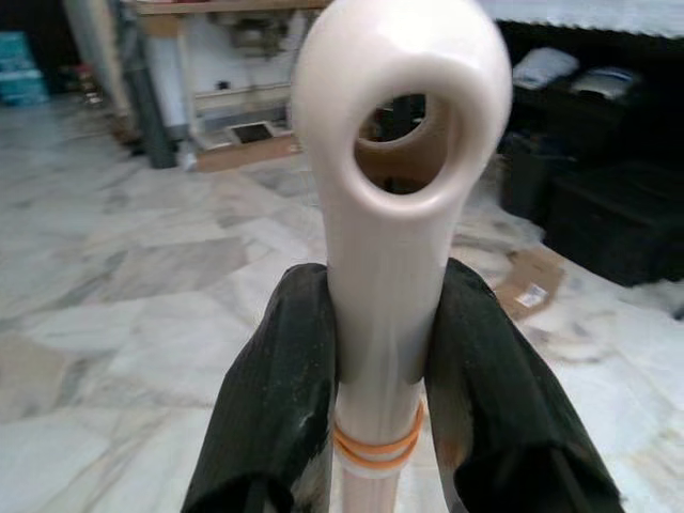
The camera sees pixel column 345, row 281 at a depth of 74 millimetres.
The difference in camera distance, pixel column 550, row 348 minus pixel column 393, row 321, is 1032 millimetres.
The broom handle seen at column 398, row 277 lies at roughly 70 millimetres from the camera.
